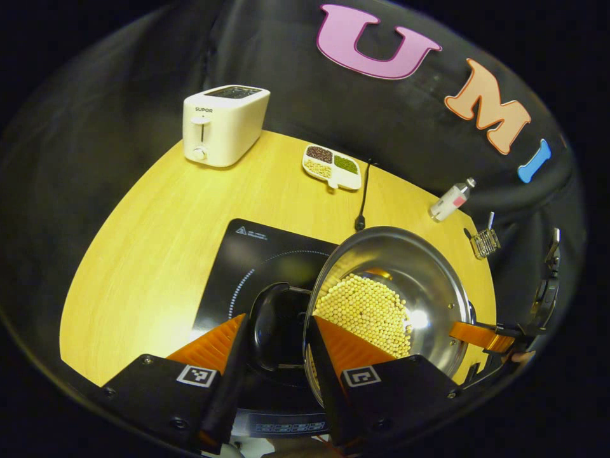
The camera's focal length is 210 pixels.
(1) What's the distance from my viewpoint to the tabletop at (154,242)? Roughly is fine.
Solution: approx. 0.24 meters
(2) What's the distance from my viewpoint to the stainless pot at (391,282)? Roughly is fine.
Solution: approx. 0.26 meters
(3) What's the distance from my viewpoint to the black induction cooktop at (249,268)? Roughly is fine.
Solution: approx. 0.23 meters
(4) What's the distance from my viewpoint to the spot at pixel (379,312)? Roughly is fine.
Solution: approx. 0.23 meters
